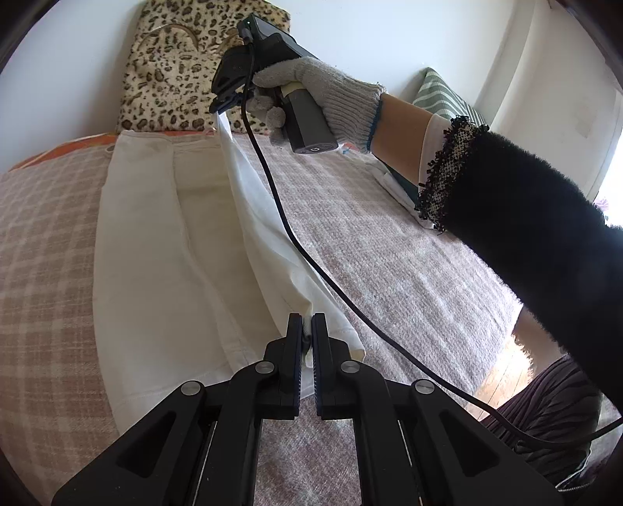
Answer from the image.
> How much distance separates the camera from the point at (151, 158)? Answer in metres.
The camera is 0.285 m from the point at (151, 158).
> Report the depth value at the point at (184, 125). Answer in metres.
The camera is 0.396 m from the point at (184, 125).
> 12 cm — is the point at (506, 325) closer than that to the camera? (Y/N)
N
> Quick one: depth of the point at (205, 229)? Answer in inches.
Approximately 8.8 in.
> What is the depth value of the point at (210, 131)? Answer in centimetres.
Its depth is about 42.2 cm.
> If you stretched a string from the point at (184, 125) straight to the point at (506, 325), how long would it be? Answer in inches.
Roughly 28.3 in in a straight line.
